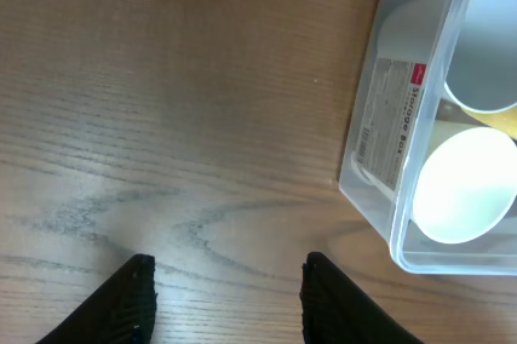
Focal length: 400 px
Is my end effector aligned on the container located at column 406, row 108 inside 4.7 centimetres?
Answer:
No
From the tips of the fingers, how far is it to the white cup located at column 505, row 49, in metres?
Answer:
0.25 metres
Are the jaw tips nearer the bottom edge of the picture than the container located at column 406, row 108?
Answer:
Yes
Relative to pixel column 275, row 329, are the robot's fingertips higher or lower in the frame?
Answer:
Higher
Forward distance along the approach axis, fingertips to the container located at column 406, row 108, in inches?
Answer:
6 inches
